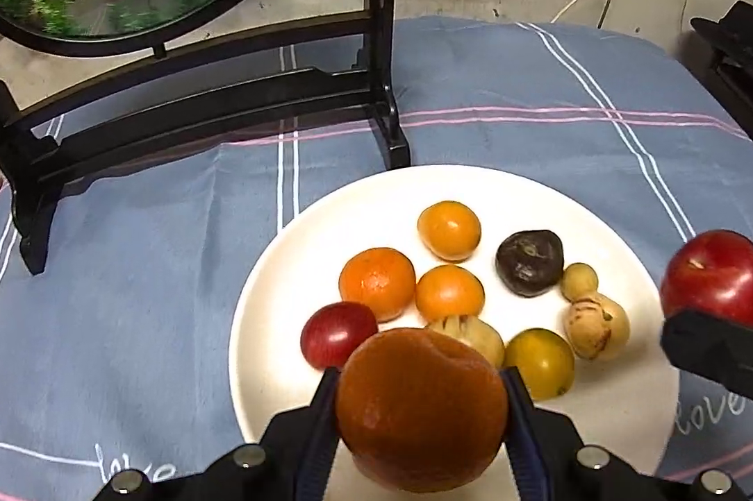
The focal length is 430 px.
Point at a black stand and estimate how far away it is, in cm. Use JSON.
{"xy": [108, 141], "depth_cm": 28.6}
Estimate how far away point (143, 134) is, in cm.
29.5
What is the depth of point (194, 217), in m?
0.290
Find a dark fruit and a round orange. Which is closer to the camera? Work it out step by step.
Dark fruit: pixel (529, 257), depth ≈ 25.9 cm
Round orange: pixel (448, 288), depth ≈ 23.0 cm
Comparison: 23.0 < 25.9
Closer: round orange
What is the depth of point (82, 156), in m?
0.282
